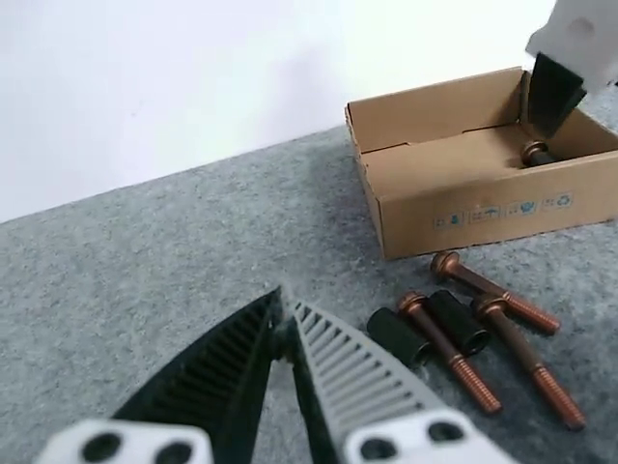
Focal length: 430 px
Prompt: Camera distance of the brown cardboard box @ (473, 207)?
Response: 10.2 inches

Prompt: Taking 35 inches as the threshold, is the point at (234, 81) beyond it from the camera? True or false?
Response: false

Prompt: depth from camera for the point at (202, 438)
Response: 3.0 inches

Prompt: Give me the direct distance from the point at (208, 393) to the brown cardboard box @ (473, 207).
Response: 8.3 inches

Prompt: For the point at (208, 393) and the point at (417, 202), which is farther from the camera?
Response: the point at (417, 202)

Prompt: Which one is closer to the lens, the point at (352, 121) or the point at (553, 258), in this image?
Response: the point at (553, 258)

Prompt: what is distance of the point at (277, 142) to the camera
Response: 18.1 inches

